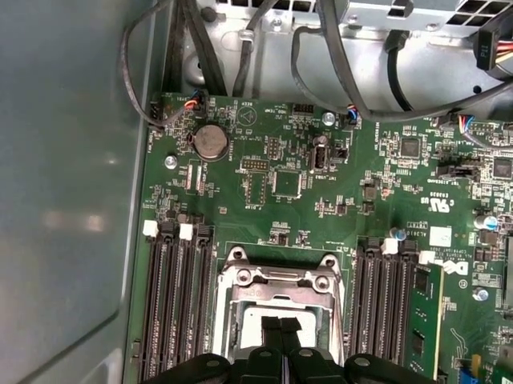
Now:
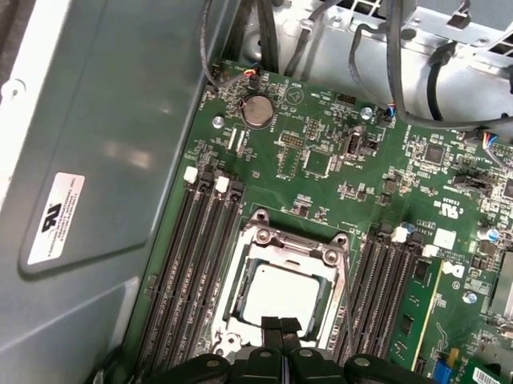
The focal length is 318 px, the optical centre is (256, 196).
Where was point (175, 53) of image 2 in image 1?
[94, 107]
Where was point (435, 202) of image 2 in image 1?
[422, 199]
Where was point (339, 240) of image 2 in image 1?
[327, 262]
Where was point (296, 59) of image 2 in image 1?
[243, 74]
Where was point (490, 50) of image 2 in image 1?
[447, 23]
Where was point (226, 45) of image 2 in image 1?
[164, 76]
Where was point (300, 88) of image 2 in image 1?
[252, 106]
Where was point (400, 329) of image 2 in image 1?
[412, 347]
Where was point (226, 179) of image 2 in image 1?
[189, 226]
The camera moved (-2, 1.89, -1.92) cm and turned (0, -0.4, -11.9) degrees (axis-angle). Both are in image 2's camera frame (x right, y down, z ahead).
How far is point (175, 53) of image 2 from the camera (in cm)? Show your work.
Same point in image 1: (94, 107)
Lens distortion: small
Without the rotation = (94, 107) rotated by (0, 0.4, 11.9) degrees = (118, 76)
Disparity in x = 118 - 175 = -57 px
Pixels from centre = 118 - 256 = -138 px
Depth = (focal length · move right - pixels from centre · move ahead) / disparity = (318 · (-2) - (-138) · (-1.92)) / (-57) = (-636 - 264.96) / (-57) = -900.96 / (-57) = 15.8 cm
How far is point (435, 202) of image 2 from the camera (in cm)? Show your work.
Same point in image 1: (422, 199)
Lens distortion: small
Without the rotation = (422, 199) rotated by (0, 0.4, 11.9) degrees = (421, 234)
Disparity in y = 234 - 202 = 32 px
Pixels from centre = 234 - 196 = 38 px
Depth = (focal length · move down - pixels from centre · move ahead) / disparity = (318 · 1.89 - 38 · (-1.92)) / 32 = (601.02 - (-72.96)) / 32 = 673.98 / 32 = 21.1 cm
